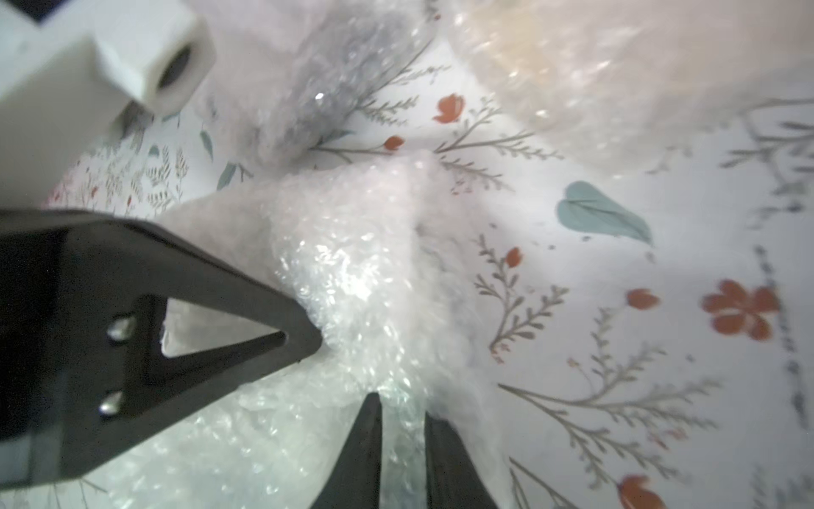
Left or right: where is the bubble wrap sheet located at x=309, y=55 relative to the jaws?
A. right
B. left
B

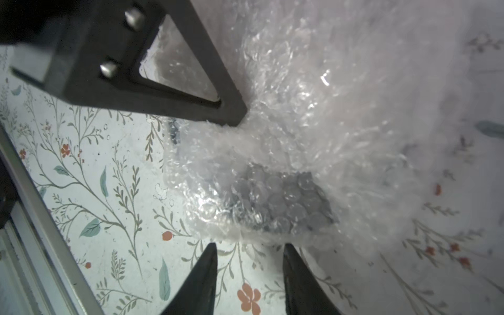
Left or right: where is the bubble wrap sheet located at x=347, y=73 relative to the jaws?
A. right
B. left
A

